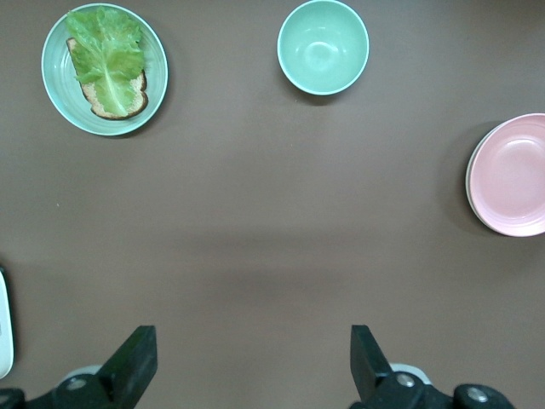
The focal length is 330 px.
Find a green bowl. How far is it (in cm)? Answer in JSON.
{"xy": [322, 46], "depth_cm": 51.5}
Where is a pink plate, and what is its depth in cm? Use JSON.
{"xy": [506, 169], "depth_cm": 54.3}
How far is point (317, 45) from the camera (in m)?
0.515
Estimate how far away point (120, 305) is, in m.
0.593
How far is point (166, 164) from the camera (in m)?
0.559
